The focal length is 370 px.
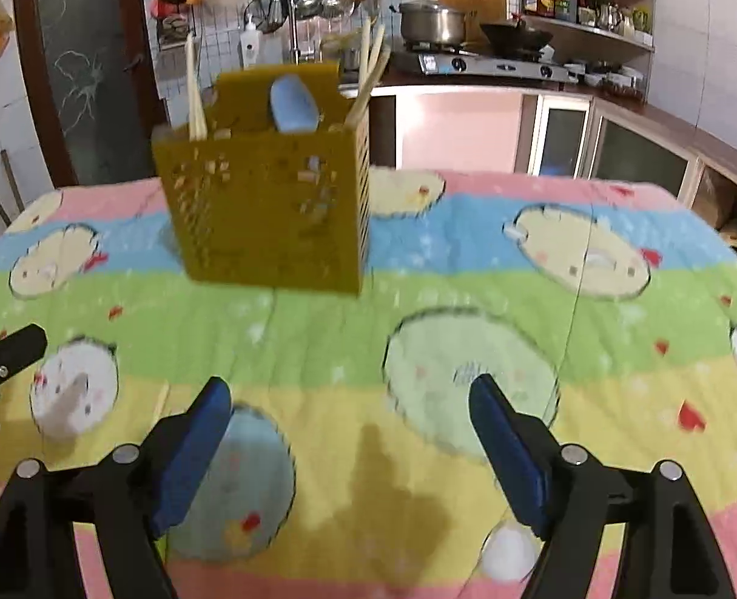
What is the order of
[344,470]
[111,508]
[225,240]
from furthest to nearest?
1. [225,240]
2. [344,470]
3. [111,508]

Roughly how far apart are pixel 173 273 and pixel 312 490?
0.762ft

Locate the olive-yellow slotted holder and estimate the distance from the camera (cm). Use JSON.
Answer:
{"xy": [274, 209], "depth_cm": 24.8}

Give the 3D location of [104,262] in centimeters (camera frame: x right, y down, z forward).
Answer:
(-27.5, -3.5, 31.9)

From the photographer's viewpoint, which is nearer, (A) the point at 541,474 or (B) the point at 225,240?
(A) the point at 541,474

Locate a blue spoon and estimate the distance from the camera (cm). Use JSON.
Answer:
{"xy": [293, 104], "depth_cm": 26.1}

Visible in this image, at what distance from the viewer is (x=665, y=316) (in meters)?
0.242

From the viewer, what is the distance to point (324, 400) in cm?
21.5

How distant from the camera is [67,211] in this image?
1.343 feet

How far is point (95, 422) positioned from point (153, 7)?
1542 mm

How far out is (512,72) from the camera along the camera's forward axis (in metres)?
1.103

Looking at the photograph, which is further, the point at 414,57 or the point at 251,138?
the point at 414,57

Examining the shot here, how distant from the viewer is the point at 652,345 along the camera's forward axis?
8.82 inches

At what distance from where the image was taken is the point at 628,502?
60 mm

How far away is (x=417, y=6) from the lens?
3.277 ft

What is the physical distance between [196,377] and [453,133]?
122.8 centimetres

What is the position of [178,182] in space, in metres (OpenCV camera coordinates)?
(-0.140, -0.086, 0.242)

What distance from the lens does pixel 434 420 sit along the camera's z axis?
8.03 inches

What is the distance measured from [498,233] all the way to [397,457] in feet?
0.771
